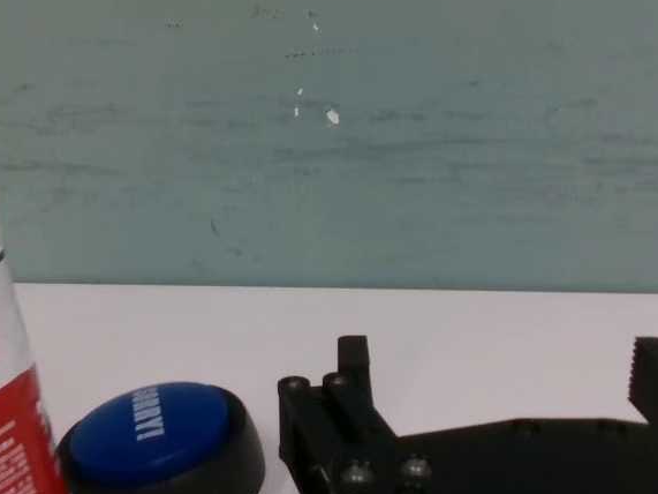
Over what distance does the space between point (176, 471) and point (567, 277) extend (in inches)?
11.71

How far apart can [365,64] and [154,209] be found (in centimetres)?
20.3

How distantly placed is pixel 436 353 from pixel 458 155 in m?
0.133

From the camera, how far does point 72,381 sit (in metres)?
0.416

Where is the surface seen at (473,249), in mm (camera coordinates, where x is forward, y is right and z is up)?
(470, 97, -2)

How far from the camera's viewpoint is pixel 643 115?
411 mm

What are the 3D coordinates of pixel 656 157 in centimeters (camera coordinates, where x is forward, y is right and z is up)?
(41.7, 19.4, 5.3)

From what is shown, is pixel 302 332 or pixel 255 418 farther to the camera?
pixel 302 332

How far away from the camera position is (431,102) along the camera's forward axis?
1.459 feet

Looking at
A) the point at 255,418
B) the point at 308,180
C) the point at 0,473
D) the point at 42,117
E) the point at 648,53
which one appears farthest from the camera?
the point at 42,117

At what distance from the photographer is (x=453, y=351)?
1.305ft

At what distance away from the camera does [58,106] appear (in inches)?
21.12

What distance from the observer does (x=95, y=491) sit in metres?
0.260

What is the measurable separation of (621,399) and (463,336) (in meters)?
0.103

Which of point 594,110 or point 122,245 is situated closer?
point 594,110

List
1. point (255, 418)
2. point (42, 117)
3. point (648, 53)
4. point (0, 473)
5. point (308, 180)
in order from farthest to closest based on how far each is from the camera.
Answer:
point (42, 117) > point (308, 180) > point (648, 53) > point (255, 418) > point (0, 473)

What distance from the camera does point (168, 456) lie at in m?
0.264

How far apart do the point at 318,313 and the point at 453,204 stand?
0.380ft

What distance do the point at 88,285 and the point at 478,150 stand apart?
13.29 inches

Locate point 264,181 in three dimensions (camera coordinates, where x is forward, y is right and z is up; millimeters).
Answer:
(502, -46, 47)

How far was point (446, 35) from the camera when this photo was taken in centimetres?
42.8

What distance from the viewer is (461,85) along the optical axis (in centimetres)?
43.6
